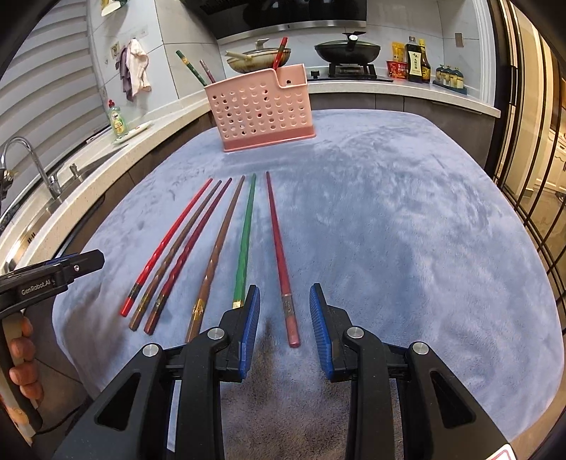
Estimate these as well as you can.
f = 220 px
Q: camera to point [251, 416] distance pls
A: Around 10.0 cm
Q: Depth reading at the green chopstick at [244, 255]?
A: Around 19.4 cm
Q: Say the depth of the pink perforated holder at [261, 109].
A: Around 34.1 cm
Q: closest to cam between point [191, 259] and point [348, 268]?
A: Point [348, 268]
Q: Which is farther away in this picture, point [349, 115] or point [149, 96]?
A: Point [149, 96]
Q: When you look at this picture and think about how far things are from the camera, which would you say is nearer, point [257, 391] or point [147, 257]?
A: Point [257, 391]
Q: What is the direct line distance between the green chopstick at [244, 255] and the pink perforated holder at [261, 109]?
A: Around 28.4 cm
